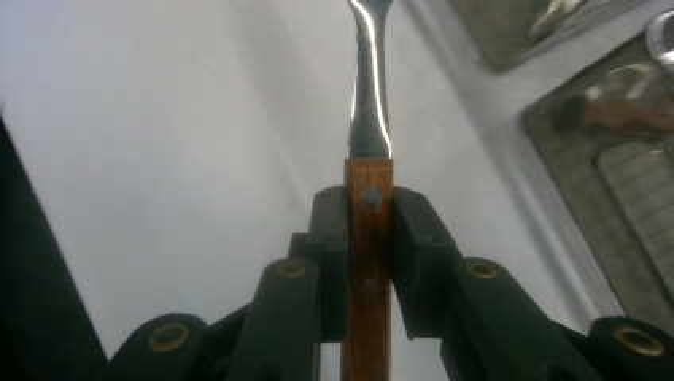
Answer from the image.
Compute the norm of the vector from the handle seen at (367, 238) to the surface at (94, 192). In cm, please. 15.0 centimetres
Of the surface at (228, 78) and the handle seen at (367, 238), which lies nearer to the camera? the handle seen at (367, 238)
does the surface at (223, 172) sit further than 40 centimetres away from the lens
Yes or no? no
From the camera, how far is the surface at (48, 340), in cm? 15.8 centimetres
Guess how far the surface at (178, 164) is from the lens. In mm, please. 174 millimetres
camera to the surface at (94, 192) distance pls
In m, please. 0.168 metres
